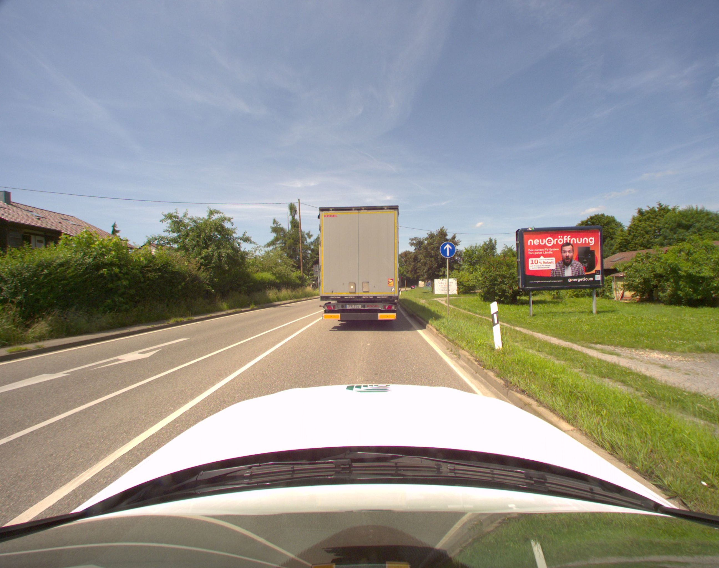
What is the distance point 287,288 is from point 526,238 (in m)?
22.7

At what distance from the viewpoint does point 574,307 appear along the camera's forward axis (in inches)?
617

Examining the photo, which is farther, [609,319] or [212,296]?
[212,296]

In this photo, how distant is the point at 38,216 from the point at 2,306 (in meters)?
29.2

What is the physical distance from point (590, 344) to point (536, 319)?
13.9 feet

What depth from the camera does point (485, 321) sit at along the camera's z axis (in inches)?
435

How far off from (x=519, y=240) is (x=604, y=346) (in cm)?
615

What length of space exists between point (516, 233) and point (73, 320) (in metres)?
16.9

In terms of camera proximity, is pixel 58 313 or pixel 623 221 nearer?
pixel 58 313

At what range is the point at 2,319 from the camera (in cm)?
676

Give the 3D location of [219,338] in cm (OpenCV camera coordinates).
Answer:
(-417, 160, 775)

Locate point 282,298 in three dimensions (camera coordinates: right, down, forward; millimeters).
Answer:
(-7190, 1385, 23670)

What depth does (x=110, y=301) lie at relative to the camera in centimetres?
951

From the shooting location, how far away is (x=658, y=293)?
16.9 meters

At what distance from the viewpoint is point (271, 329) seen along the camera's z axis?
368 inches

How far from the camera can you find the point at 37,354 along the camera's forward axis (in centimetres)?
614

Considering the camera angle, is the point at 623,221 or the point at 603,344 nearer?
the point at 603,344

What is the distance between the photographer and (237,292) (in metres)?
18.5

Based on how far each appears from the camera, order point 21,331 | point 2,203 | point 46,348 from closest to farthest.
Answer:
point 46,348, point 21,331, point 2,203

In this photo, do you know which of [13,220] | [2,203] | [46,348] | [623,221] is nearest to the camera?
[46,348]

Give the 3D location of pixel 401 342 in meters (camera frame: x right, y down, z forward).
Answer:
(0.97, 1.54, 7.07)

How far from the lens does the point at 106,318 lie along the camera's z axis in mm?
9087

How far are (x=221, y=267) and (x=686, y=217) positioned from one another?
52.6 metres
